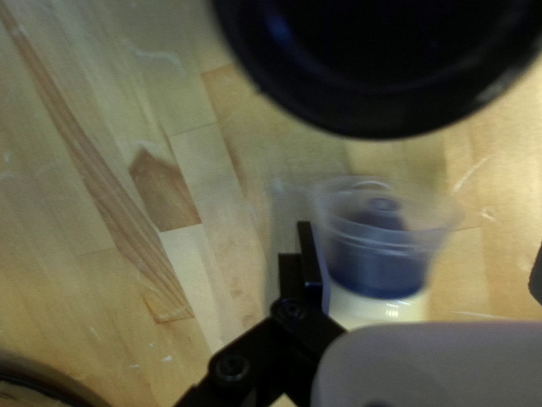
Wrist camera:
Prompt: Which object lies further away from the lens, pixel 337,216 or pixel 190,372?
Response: Pixel 190,372

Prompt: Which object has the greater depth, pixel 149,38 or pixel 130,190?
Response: Pixel 130,190

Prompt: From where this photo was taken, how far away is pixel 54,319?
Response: 0.259 metres

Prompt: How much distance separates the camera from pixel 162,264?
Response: 0.233 metres

